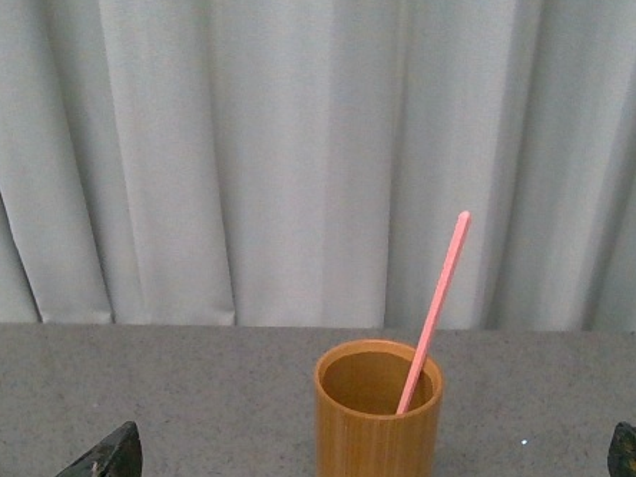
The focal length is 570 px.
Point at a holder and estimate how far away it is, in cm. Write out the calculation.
Pixel: (377, 453)
Endpoints: (317, 447), (434, 447)
Apparent size = 434 - 317 = 117 px
Real size ~ 7.6 cm
Depth = focal length * real size / apparent size = 570 * 7.6 / 117 = 37.0 cm
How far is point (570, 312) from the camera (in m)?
0.642
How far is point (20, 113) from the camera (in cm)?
51.8
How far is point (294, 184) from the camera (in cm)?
57.3
